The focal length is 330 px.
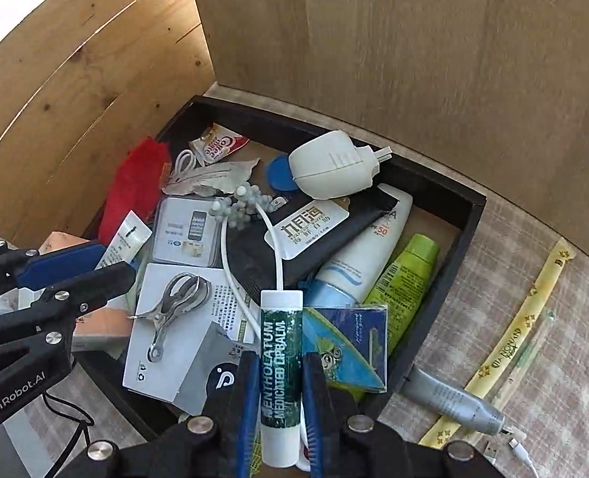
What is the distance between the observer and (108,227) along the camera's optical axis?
0.275 metres

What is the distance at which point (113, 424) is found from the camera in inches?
10.73

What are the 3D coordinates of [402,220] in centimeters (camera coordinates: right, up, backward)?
(9.4, 1.7, -27.9)

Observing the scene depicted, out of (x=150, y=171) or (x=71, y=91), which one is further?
(x=71, y=91)

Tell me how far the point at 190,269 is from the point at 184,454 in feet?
0.763

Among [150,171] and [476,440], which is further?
[150,171]

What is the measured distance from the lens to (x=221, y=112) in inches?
14.39

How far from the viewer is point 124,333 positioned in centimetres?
27.7

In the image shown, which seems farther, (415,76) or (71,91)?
(71,91)

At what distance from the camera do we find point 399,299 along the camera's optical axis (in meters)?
0.258

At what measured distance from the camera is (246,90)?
1.391 feet

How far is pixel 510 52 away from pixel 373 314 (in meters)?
0.231

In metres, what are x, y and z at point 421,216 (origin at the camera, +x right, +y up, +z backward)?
(0.119, 0.023, -0.296)

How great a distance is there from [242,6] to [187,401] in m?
0.408

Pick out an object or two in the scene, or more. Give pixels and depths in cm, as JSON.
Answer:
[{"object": "grey tube", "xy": [454, 398], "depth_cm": 21.4}, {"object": "yellow strip", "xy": [521, 336], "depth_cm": 22.4}, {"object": "worktop", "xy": [548, 336], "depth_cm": 22.5}, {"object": "green-and-white lip balm stick", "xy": [280, 374], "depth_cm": 10.6}]

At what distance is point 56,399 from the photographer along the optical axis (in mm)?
293

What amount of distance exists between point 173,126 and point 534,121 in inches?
15.00

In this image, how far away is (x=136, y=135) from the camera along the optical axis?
398 millimetres
